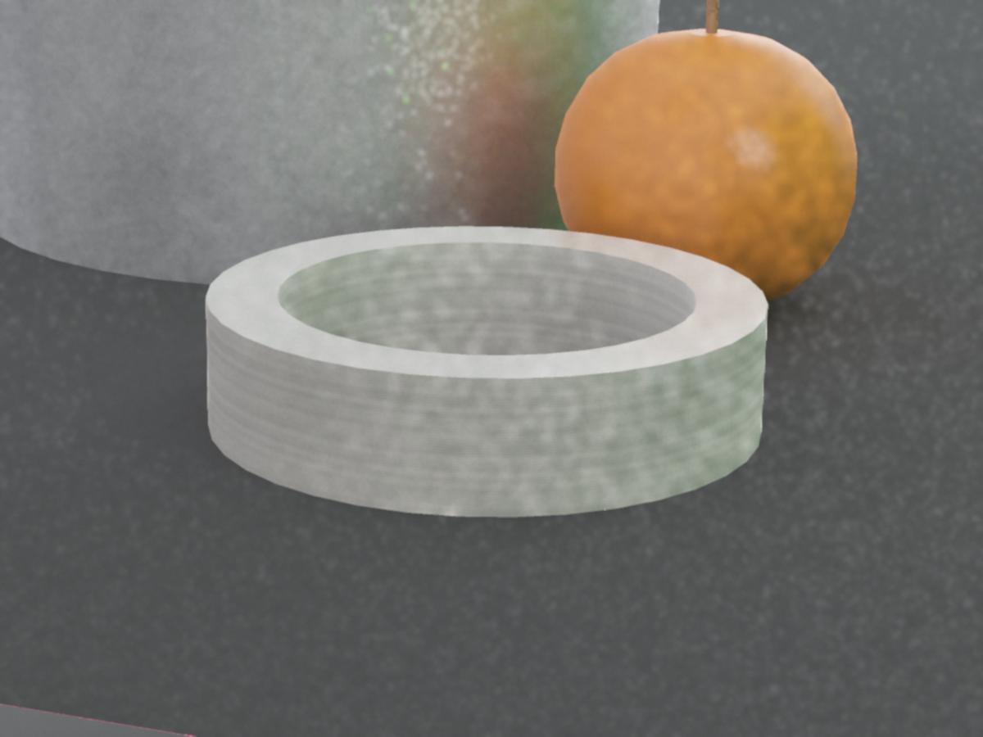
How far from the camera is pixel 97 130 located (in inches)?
21.40

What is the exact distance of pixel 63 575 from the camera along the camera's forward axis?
383 mm

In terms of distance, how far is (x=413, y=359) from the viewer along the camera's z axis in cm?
41.2

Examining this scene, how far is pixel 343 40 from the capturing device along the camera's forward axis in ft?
1.73

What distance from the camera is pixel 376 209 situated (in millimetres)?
539

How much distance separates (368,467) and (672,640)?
72 mm

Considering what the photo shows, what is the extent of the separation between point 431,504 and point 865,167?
291mm

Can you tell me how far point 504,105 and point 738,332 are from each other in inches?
5.14

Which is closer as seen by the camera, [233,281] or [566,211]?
[233,281]

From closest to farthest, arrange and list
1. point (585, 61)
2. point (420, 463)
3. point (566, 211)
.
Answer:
point (420, 463), point (566, 211), point (585, 61)

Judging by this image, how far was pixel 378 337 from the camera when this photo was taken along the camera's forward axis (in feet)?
1.60

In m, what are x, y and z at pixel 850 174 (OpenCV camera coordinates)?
(0.074, -0.040, 0.514)

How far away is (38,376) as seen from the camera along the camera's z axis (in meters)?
0.48

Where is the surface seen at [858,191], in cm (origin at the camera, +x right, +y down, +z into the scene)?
(9.5, -4.6, 64.1)

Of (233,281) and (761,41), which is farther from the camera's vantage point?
(761,41)

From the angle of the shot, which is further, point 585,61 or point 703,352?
point 585,61

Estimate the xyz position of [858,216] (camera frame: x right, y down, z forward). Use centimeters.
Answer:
(9.1, -3.8, 61.5)

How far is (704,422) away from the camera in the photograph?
1.385 ft

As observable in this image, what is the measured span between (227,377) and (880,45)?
47.2cm

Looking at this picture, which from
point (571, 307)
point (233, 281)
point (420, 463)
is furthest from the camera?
point (571, 307)

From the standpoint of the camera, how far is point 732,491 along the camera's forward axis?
0.42m

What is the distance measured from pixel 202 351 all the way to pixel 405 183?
0.224 feet

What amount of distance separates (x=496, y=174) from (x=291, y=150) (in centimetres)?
4.7
